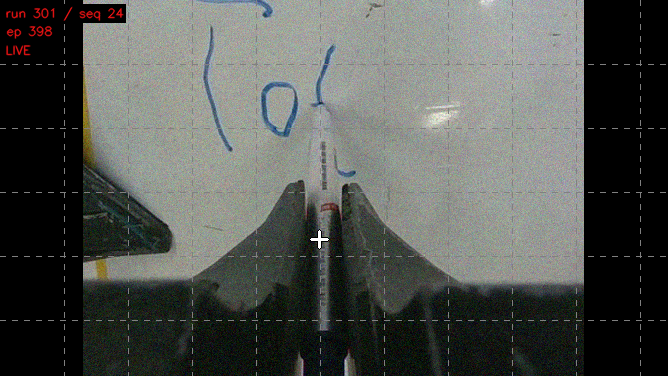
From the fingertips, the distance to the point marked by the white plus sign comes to 1.3 inches.
